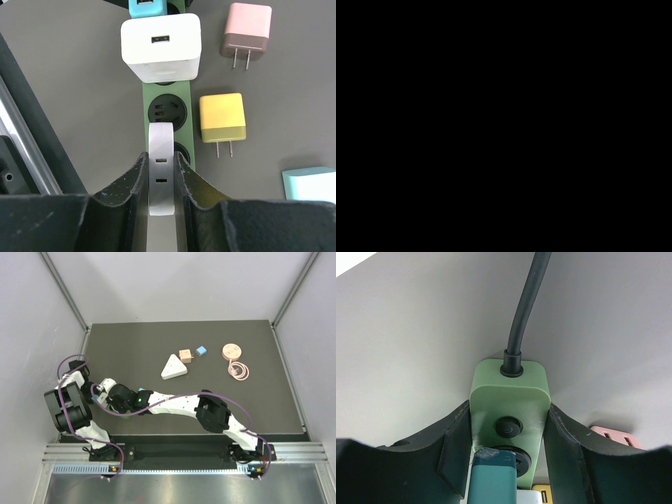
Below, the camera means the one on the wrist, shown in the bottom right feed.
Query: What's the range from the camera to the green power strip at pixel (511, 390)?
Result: 0.108 m
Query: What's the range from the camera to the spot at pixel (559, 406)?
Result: 0.152 m
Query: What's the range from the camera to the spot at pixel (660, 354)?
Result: 0.128 m
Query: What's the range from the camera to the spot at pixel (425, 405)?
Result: 0.152 m
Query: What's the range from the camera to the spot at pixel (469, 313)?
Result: 0.115 m
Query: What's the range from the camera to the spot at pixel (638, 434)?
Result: 0.168 m
